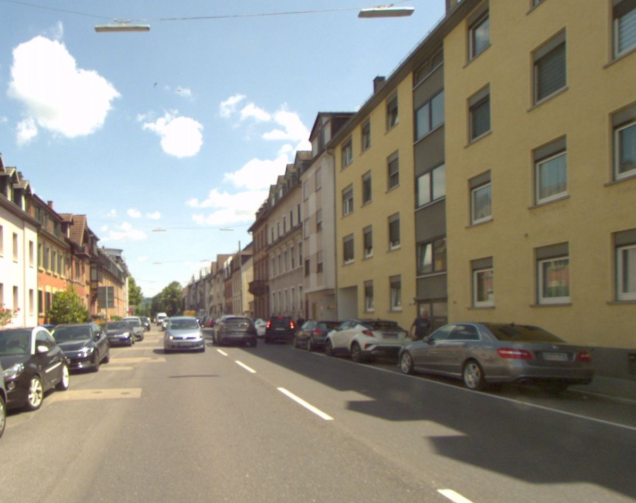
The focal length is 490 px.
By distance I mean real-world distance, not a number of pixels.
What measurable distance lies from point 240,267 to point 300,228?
32.3m

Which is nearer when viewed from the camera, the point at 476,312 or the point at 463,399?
the point at 463,399

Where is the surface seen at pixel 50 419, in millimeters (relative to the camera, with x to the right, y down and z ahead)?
(-4459, 2782, 7096)

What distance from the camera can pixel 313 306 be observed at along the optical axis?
1395 inches

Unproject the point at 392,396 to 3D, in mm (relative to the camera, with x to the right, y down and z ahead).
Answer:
(1437, 3055, 10732)

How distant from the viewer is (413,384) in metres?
13.2

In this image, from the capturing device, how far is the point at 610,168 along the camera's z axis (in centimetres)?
1405

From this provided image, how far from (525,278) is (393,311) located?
853cm

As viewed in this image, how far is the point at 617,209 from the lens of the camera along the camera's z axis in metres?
13.8

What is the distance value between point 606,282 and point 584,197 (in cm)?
220

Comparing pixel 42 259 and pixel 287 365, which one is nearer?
pixel 287 365

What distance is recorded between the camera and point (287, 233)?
141 feet

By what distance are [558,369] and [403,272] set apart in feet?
41.7

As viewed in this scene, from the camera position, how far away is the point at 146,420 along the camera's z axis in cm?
728

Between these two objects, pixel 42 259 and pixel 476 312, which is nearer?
pixel 476 312

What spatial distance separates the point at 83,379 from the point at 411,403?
8.41 metres

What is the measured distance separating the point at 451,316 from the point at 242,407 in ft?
40.7

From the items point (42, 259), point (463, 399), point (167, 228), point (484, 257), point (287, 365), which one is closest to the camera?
point (463, 399)

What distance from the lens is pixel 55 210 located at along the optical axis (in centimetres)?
3421

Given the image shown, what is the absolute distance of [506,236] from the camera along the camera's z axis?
1722 cm

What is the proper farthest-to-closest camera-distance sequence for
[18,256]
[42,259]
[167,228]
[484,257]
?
[167,228], [42,259], [18,256], [484,257]

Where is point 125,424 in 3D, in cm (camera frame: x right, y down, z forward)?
(-298, 268, 690)

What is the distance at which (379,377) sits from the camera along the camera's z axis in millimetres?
14448
